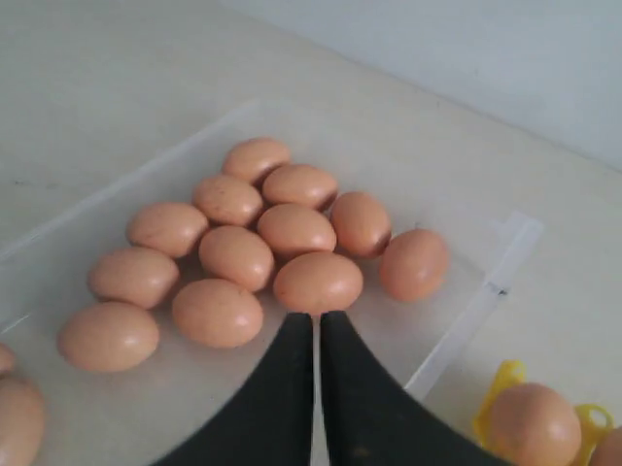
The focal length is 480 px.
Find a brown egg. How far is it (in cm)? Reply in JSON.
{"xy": [217, 313], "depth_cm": 28.4}
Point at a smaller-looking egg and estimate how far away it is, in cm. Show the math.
Location: (294, 228)
Edges: (261, 235), (329, 223)
Apparent span = sqrt((329 - 261)^2 + (235 - 223)^2) = 69 px
Real span: about 4.9 cm
Distance from the camera = focal length * real span / apparent span = 480 * 4.9 / 69 = 34.1 cm
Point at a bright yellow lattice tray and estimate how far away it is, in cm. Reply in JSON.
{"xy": [503, 376], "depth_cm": 8.5}
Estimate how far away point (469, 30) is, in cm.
45.3
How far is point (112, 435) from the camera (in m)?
0.070
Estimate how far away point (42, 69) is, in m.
0.535
